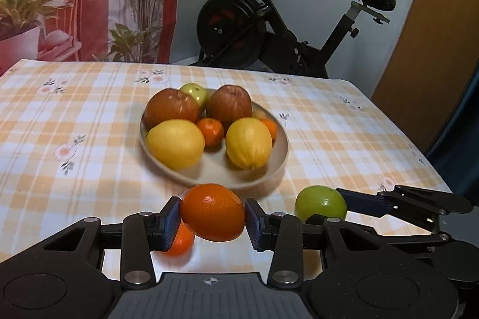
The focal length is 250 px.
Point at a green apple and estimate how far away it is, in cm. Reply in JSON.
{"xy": [322, 200], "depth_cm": 18.3}
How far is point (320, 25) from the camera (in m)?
1.27
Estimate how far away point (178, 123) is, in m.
0.27
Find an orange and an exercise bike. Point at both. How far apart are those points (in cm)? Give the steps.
Orange: pixel (212, 210), depth ~ 13.7 cm
Exercise bike: pixel (234, 36), depth ~ 134.7 cm
Offset in the image plane ~ 66.7 cm
Depth offset = 134.7 - 13.7 = 121.0 cm
Distance = sqrt(offset in the image plane**2 + depth offset**2) = sqrt(66.7**2 + 121.0**2) = 138.2 cm
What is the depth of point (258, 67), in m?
1.55
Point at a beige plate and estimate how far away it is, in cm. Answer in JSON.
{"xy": [213, 168], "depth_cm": 30.2}
